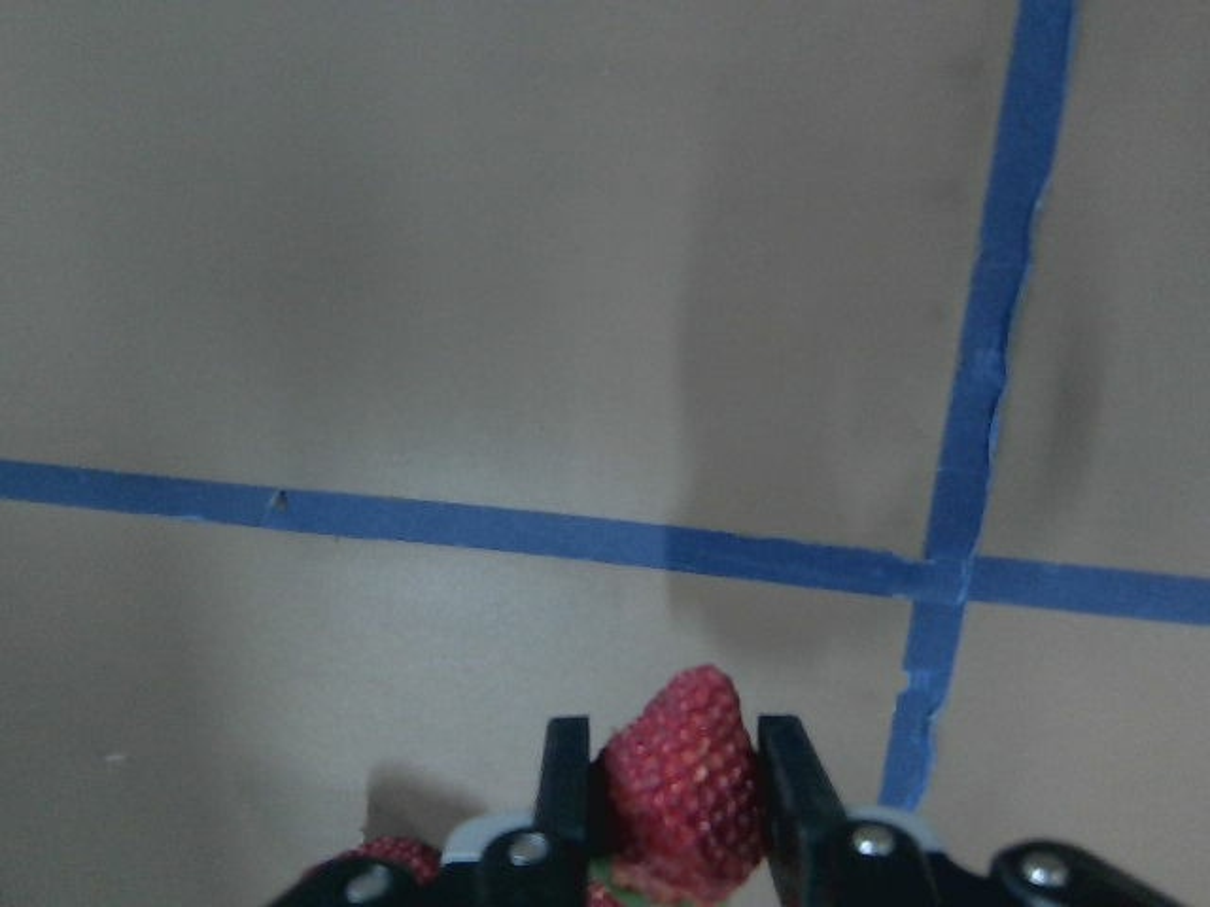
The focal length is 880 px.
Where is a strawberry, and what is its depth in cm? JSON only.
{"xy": [683, 785], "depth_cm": 13.7}
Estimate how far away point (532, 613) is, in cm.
18.6
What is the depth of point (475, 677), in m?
0.194
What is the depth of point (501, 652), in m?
0.191
